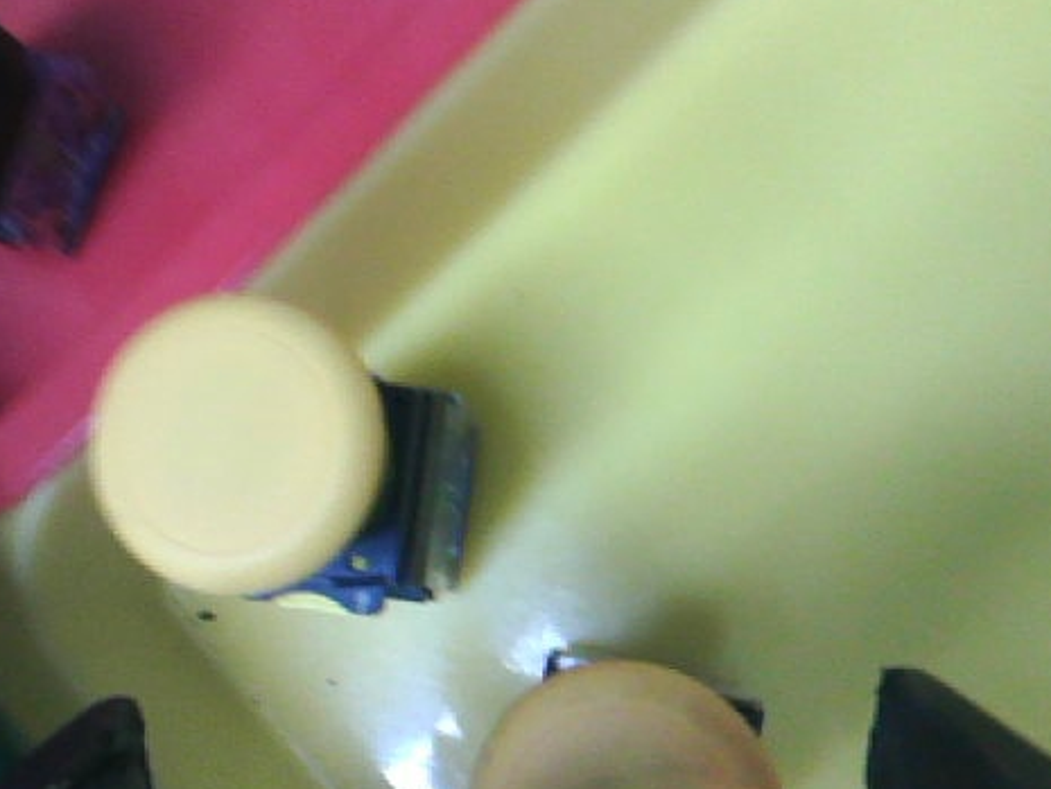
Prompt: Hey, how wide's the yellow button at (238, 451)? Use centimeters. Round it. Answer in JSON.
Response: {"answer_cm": 4}

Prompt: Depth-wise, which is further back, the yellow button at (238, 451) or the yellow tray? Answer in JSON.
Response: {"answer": "yellow tray"}

